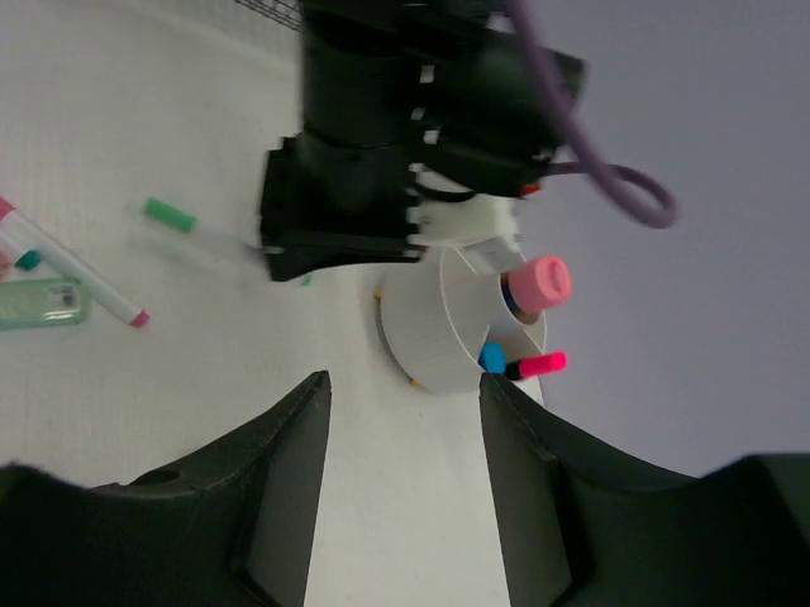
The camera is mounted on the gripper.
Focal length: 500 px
**To move the glossy pink cap @ x=541, y=281 toward the frame edge it is already nearest, should the wrist yaw right or left? Return JSON.**
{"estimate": "left"}

**If the glossy pink cap @ x=541, y=281 were pushed farther away from the gripper in the camera view, which side of the gripper would it end up on, right or left? Return JSON.**
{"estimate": "right"}

